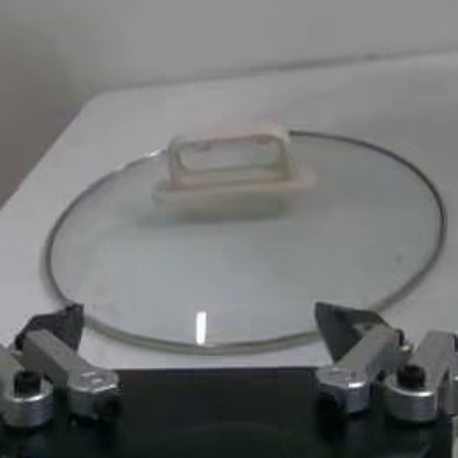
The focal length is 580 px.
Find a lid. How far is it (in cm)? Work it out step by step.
Location: (249, 226)
Edge pixels: (45, 259), (443, 217)
Span in the image = √((443 - 45)² + (259 - 217)²) = 400 px
Physical span ≈ 27.4 cm
Depth = focal length × physical span / span in the image = 580 × 27.4 / 400 = 39.7 cm
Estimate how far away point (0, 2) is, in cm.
75.0
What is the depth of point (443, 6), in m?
0.67
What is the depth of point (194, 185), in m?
0.42
